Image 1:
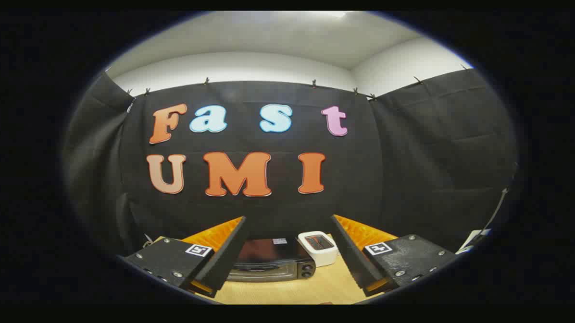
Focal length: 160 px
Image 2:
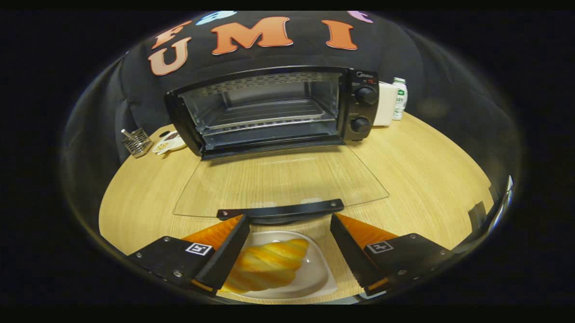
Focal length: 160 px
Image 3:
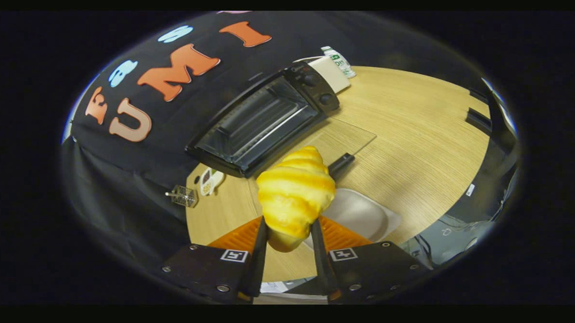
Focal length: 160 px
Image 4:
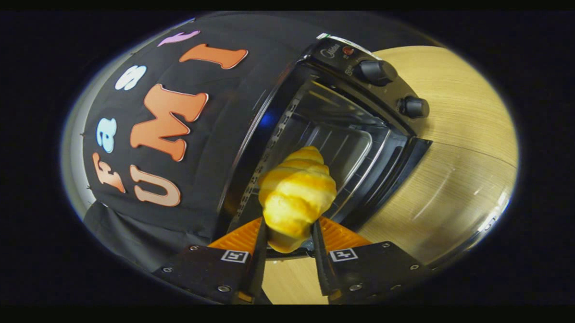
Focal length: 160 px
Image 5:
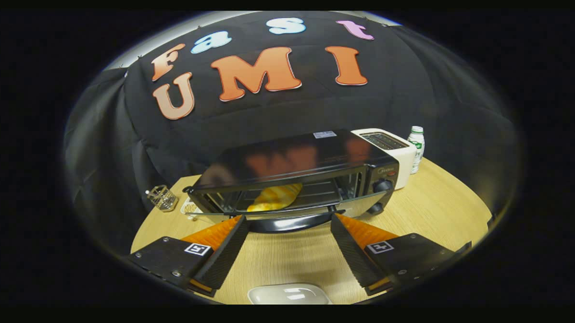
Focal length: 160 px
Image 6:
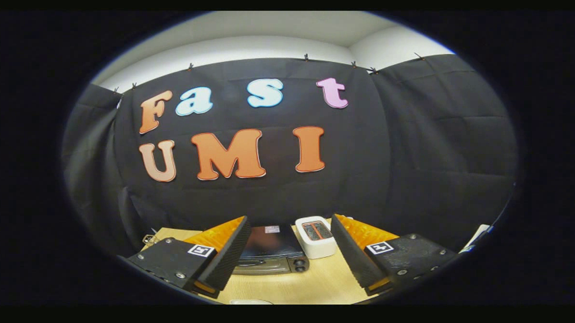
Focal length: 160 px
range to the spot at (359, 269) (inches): 2.7
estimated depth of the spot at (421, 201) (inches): 25.8
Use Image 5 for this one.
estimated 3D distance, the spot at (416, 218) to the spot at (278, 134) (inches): 28.0
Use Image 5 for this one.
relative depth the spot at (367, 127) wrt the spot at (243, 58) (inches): 7.0
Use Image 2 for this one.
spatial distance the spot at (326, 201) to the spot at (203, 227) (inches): 6.8
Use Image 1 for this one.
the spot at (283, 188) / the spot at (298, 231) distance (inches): 12.3
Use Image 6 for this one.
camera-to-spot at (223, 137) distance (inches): 28.6
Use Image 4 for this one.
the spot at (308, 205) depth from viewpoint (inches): 4.6
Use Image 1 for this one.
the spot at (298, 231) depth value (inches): 33.4
